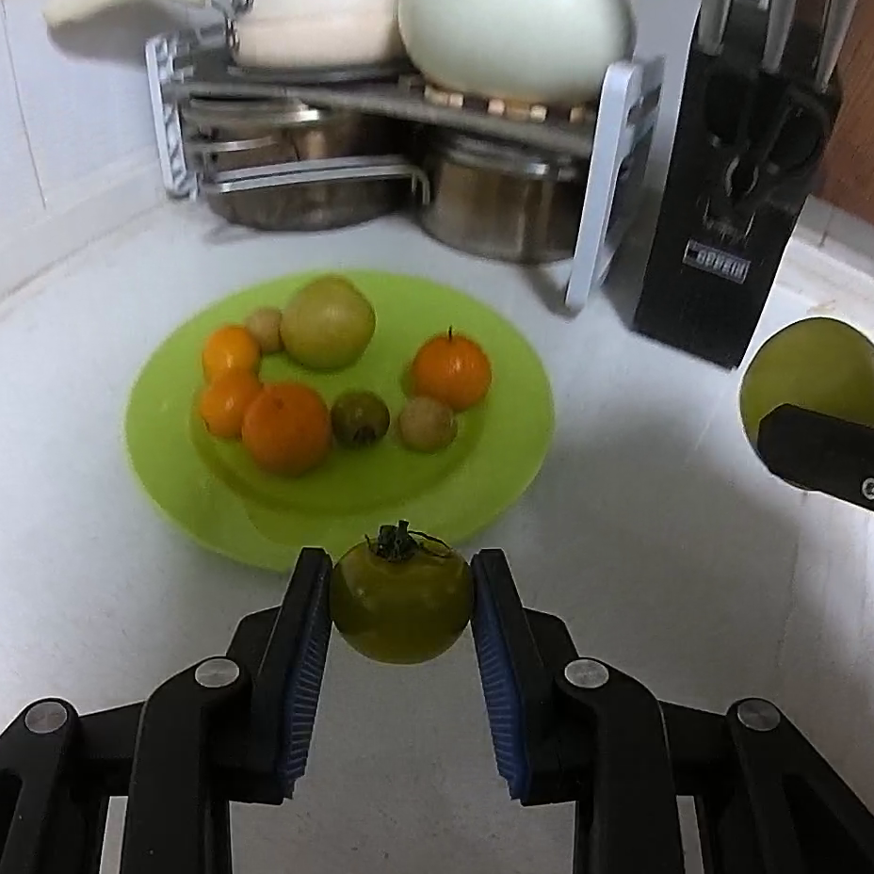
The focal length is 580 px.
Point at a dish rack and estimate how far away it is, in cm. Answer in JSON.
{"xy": [395, 104], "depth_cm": 32.9}
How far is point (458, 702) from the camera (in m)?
0.20
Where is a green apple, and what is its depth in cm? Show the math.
Location: (329, 321)
Endpoints: (293, 360), (361, 292)
Span in pixels = √((361 - 293)² + (360 - 292)²) = 96 px
Actual span ≈ 5.1 cm
Depth = focal length · actual span / span in pixels = 580 · 5.1 / 96 = 30.8 cm
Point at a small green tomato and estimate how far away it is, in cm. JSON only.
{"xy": [402, 599], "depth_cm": 10.2}
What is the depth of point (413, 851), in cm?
15.4
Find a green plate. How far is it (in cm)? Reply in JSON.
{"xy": [502, 430], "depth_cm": 27.8}
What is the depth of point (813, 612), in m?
0.21
